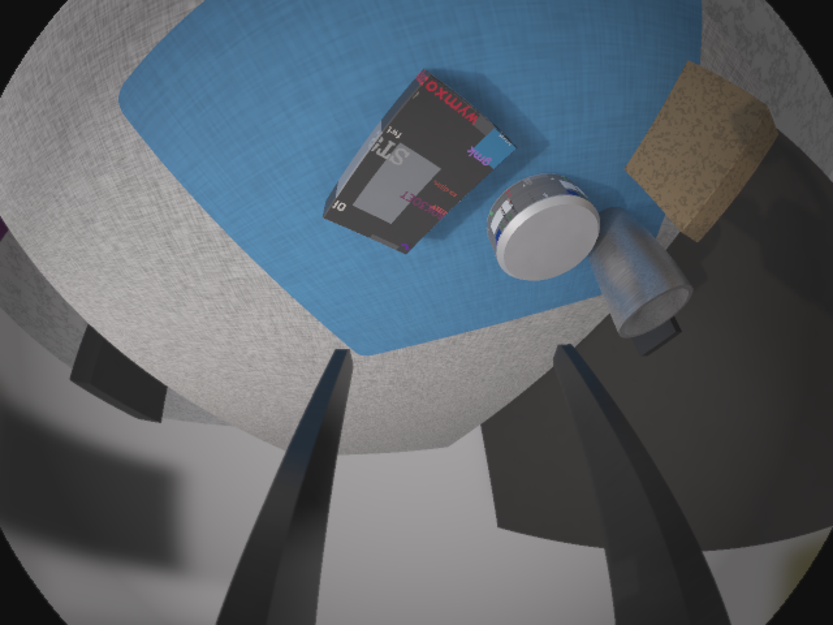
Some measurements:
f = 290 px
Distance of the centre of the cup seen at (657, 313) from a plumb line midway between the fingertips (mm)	189
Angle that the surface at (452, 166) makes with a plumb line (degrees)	90
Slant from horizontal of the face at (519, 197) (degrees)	90
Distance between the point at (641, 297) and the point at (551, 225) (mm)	82
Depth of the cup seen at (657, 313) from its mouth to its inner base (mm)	92
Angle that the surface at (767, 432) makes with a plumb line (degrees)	0
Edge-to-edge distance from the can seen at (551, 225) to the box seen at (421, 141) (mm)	30
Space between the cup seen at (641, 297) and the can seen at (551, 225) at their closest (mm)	9
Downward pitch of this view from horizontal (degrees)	33
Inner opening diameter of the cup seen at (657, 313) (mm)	64
